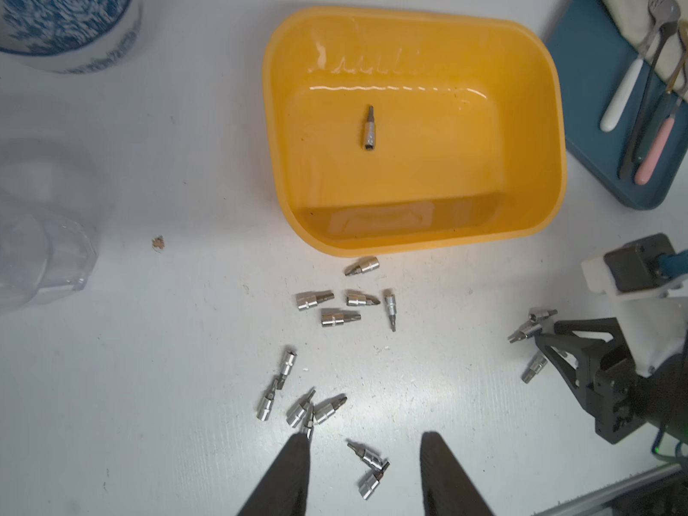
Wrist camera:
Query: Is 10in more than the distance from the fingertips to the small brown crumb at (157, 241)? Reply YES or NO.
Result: YES
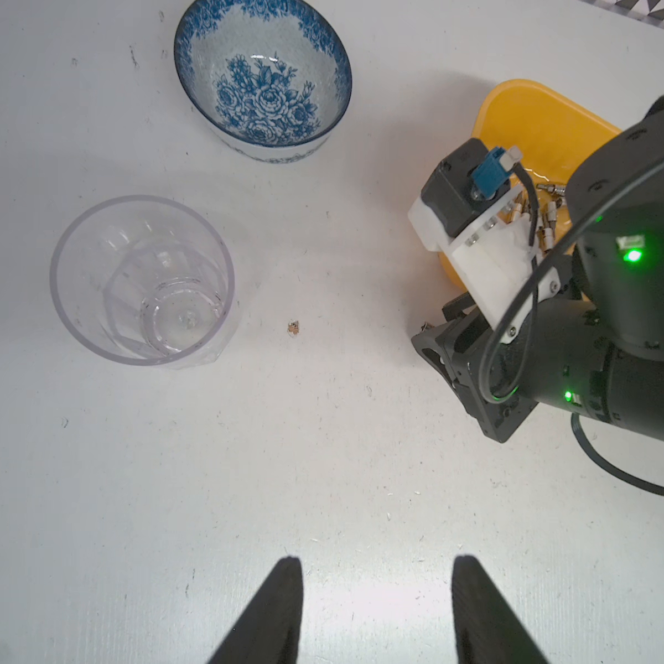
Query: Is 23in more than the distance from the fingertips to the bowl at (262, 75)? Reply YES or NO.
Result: YES
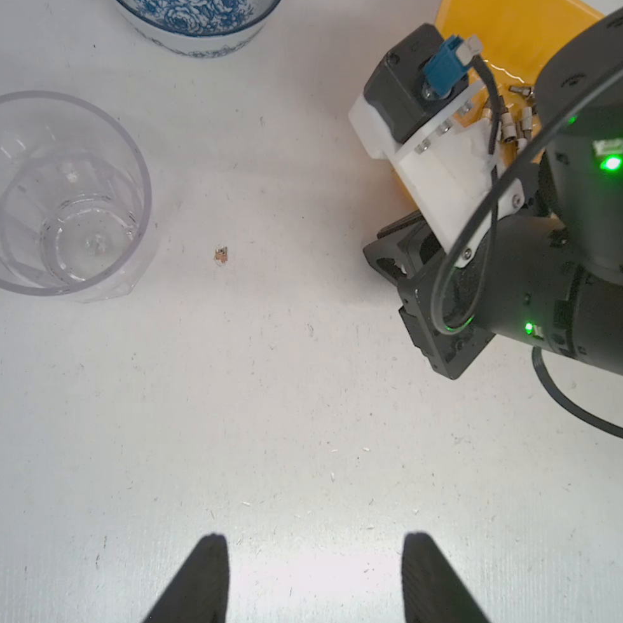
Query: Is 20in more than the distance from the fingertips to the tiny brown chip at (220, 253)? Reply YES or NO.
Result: YES
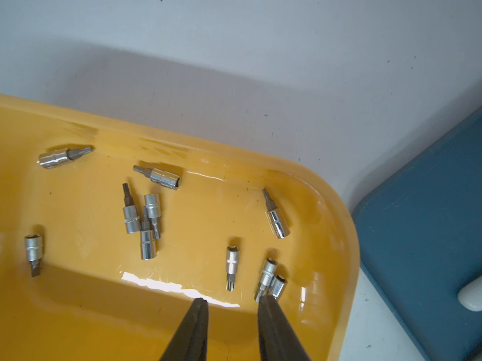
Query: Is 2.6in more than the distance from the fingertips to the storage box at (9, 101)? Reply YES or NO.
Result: NO
